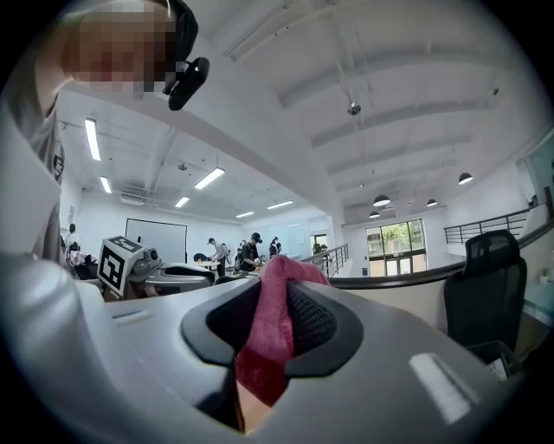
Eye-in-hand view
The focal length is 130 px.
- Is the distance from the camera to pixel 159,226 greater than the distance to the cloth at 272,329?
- yes
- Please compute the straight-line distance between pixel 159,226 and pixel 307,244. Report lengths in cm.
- 486.8 cm
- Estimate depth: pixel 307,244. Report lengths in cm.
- 522.3 cm
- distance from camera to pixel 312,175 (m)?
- 2.847 m
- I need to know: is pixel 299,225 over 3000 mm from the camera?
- yes
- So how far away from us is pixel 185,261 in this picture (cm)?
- 231.7 cm
